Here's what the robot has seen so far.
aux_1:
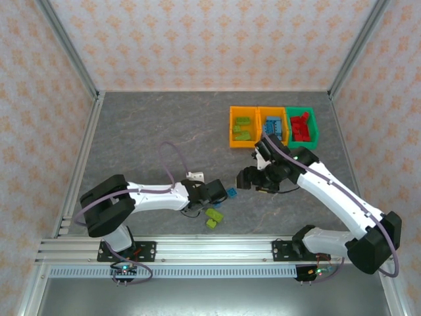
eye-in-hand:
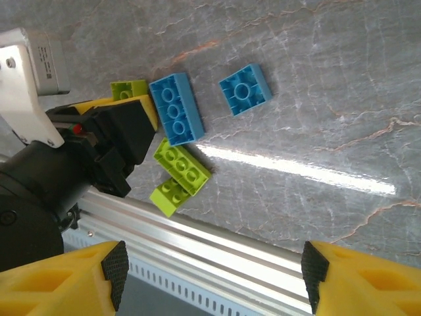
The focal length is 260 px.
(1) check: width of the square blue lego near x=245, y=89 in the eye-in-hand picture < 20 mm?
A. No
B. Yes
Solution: A.
